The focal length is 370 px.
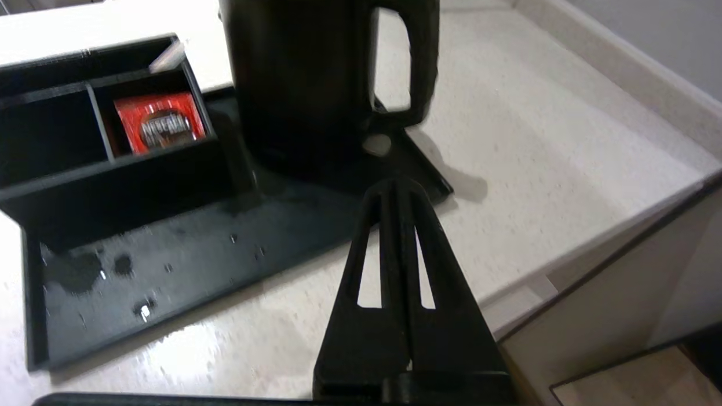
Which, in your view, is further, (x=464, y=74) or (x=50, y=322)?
(x=464, y=74)

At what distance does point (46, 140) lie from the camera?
309 millimetres

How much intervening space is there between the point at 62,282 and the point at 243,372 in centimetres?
16.7

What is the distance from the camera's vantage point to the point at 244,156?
14.77 inches

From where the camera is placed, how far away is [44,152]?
1.031 ft

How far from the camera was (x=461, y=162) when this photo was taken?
427mm

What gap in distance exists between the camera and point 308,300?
0.961 feet

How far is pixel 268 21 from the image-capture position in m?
0.252

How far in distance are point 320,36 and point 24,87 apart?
9.86 inches

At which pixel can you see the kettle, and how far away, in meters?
[298,80], 0.285 meters

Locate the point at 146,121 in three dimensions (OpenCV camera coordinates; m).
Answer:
(-0.182, -0.069, 0.315)

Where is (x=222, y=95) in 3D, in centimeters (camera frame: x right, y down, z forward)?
(-15.9, -12.4, 42.8)

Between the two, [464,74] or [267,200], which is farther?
[464,74]

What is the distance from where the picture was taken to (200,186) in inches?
13.14

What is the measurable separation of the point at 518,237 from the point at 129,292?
1.153 ft

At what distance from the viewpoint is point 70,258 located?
30.2 cm

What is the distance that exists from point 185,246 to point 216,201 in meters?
0.050

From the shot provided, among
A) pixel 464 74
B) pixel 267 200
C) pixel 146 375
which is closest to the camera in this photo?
pixel 146 375
